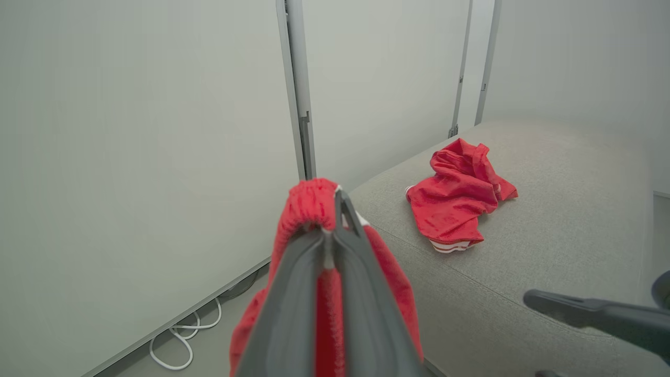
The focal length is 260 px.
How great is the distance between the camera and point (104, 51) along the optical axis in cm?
42.1

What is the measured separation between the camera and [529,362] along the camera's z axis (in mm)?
327

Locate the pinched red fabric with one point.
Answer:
(309, 204)

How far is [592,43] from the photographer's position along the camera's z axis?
3.124ft

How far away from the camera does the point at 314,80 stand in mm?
749

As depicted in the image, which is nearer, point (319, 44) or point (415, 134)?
point (319, 44)

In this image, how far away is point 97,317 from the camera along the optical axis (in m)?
0.522

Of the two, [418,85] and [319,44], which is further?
[418,85]

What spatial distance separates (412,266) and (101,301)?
64.7cm

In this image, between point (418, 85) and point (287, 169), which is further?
point (418, 85)

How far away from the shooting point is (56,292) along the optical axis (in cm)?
46.0

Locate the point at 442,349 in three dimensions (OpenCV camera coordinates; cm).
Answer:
(18.9, 29.7, 44.1)

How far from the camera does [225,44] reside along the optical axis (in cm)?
55.7

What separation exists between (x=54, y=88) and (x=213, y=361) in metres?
0.661

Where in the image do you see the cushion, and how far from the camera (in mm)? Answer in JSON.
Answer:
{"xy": [566, 209], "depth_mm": 470}

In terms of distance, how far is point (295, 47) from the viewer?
682 mm

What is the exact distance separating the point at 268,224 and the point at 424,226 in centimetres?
49.4

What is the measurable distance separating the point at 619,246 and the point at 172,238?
866mm

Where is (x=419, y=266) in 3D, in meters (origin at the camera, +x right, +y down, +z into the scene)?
(0.147, 0.150, 0.443)
